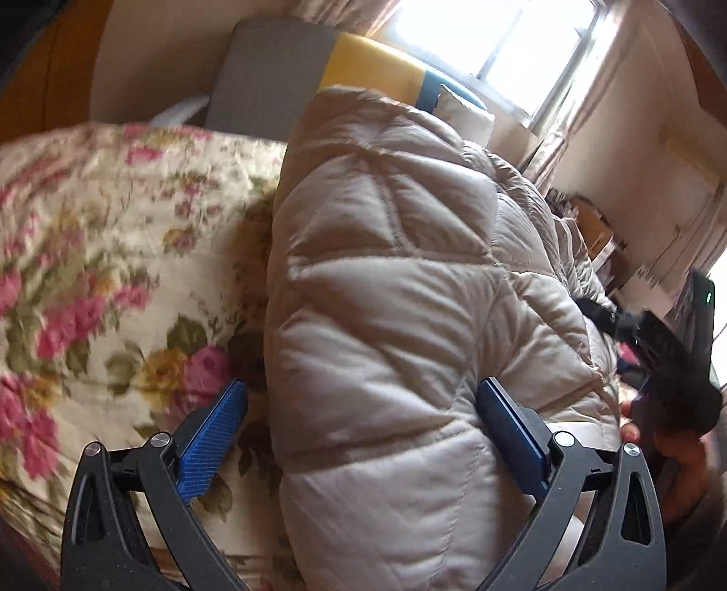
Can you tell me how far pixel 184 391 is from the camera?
122 mm

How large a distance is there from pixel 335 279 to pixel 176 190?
0.238 metres

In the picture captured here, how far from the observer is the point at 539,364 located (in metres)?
0.108

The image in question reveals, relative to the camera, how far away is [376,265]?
121 mm

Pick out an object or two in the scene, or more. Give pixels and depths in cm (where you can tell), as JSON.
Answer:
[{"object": "puffy beige quilted jacket", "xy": [386, 295], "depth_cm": 11.4}, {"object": "floral bedspread", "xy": [114, 272]}]

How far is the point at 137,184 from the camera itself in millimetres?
209

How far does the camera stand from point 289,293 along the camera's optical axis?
12.7 cm

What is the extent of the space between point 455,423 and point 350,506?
48 millimetres

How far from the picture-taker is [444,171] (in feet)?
0.467

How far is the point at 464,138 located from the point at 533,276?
1101 mm

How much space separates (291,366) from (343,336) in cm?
2.4

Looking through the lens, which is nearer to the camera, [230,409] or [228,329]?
[230,409]

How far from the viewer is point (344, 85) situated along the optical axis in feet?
2.602

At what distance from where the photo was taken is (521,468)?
0.072 meters

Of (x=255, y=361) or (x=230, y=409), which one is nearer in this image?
(x=230, y=409)

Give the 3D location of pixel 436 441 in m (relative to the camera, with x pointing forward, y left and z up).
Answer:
(0.089, -0.026, -0.048)

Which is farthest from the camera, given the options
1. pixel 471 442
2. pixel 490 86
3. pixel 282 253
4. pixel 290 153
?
pixel 490 86

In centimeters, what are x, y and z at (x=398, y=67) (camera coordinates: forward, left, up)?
(79.6, -13.7, 93.0)
